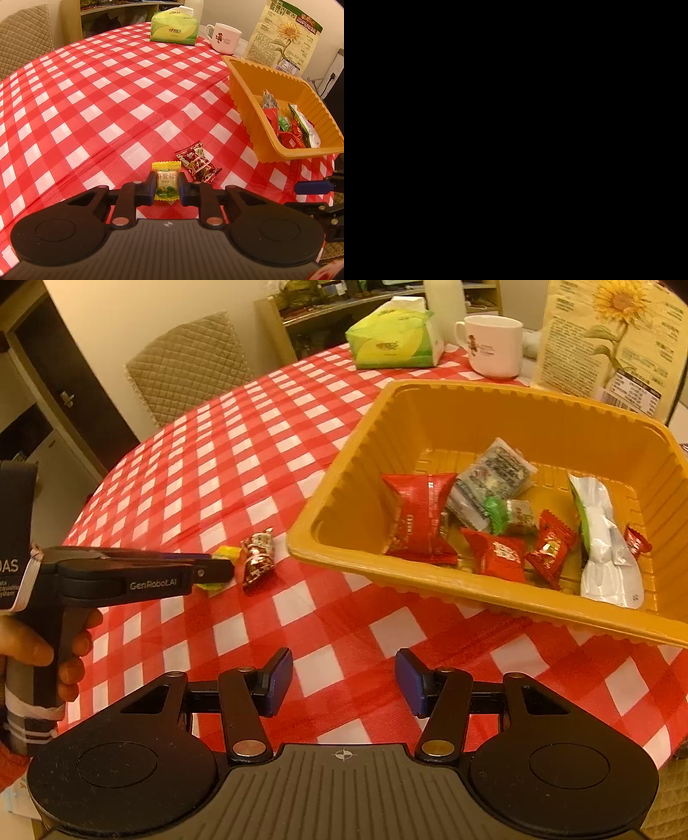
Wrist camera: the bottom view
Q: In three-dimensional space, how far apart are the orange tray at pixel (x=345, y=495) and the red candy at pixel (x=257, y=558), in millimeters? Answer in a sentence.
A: As the crow flies, the orange tray at pixel (x=345, y=495) to the red candy at pixel (x=257, y=558) is 90 mm.
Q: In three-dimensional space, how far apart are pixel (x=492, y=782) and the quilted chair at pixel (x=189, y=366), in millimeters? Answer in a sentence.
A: As the crow flies, pixel (x=492, y=782) to the quilted chair at pixel (x=189, y=366) is 1339 mm.
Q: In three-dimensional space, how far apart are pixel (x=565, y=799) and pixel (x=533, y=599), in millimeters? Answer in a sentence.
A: As the crow flies, pixel (x=565, y=799) to pixel (x=533, y=599) is 100 mm.
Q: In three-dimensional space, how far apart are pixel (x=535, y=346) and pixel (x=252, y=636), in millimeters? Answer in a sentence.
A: As the crow flies, pixel (x=535, y=346) to pixel (x=252, y=636) is 602 mm.
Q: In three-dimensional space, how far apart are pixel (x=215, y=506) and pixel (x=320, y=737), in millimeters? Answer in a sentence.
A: As the crow flies, pixel (x=215, y=506) to pixel (x=320, y=737) is 271 mm.
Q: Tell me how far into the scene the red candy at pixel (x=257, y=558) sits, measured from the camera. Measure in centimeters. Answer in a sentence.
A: Seen from the camera, the red candy at pixel (x=257, y=558) lies at a depth of 24.7 cm.
